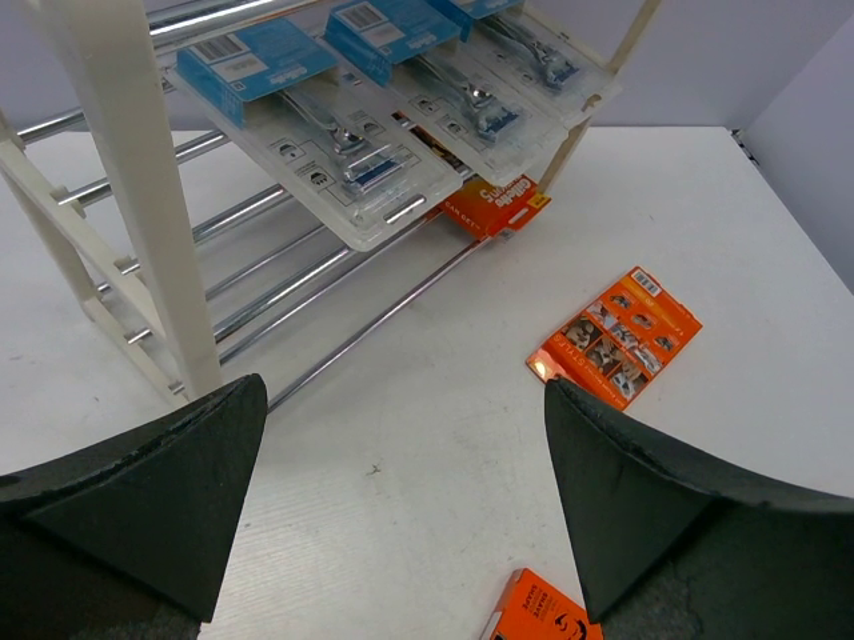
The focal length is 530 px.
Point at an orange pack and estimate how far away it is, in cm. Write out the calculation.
Location: (615, 347)
Edge pixels: (581, 312), (650, 381)
Span in pixels = sqrt((650 - 581)^2 + (381 - 312)^2) = 98 px
Actual span ≈ 9.6 cm
Depth = focal length * actual span / span in pixels = 530 * 9.6 / 98 = 51.9 cm
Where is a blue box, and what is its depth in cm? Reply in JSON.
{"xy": [235, 70], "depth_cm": 32.6}
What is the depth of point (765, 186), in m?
0.792
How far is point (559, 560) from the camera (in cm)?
43.6
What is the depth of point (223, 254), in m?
0.504
